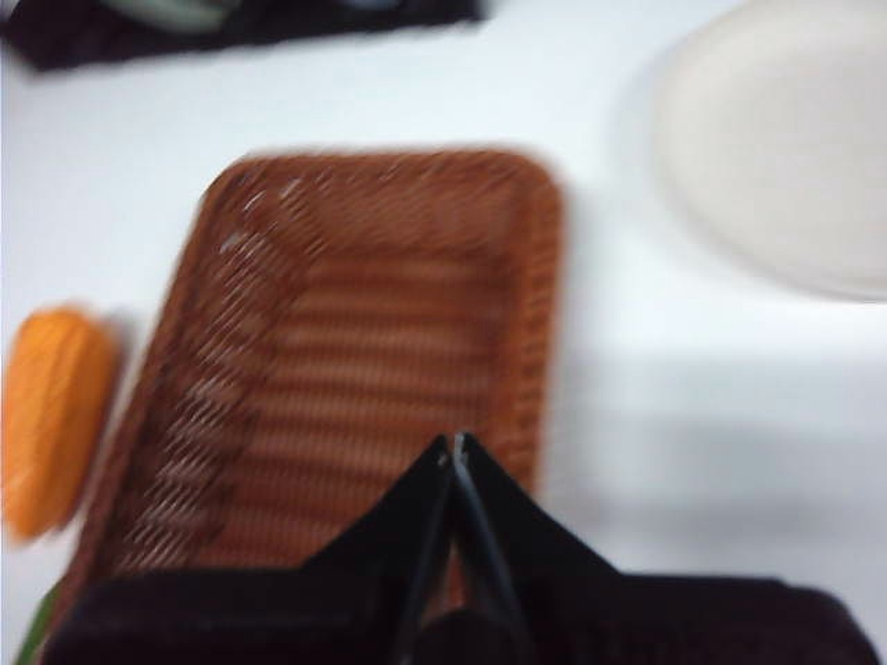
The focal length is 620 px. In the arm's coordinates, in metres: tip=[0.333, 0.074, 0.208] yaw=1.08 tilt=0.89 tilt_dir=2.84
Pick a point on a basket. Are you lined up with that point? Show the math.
Basket: at (348, 376)
Where the gripper would land if lowered vertically: (543, 588)
Error right in the picture ≈ -0.102 m
Error up in the picture ≈ 0.111 m
Picture right, in the arm's axes = (cos(yaw), sin(yaw)) = (cos(1.08), sin(1.08)) = (0.471, 0.882)
Picture up, in the arm's axes = (-sin(yaw), cos(yaw)) = (-0.882, 0.471)
Move = error right × picture right + error up × picture up = -0.102 × (0.471, 0.882) + 0.111 × (-0.882, 0.471) = (-0.146, -0.038) m
Target = tip + move = (0.333, 0.074) + (-0.146, -0.038) = (0.187, 0.036) m
Distance to move = √((-0.146)² + (-0.038)²) = 0.151 m
Lined up (within 0.02 m)? 0.151 ≥ 0.02, so no
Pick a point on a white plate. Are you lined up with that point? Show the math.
White plate: at (776, 146)
Where the gripper would land if lowered vertically: (543, 588)
Error right in the picture ≈ 0.138 m
Error up in the picture ≈ 0.215 m
Picture right, in the arm's axes = (cos(yaw), sin(yaw)) = (cos(1.08), sin(1.08)) = (0.471, 0.882)
Picture up, in the arm's axes = (-sin(yaw), cos(yaw)) = (-0.882, 0.471)
Move = error right × picture right + error up × picture up = 0.138 × (0.471, 0.882) + 0.215 × (-0.882, 0.471) = (-0.125, 0.223) m
Target = tip + move = (0.333, 0.074) + (-0.125, 0.223) = (0.208, 0.297) m
Distance to move = √((-0.125)² + 0.223²) = 0.256 m
Lined up (within 0.02 m)? 0.256 ≥ 0.02, so no
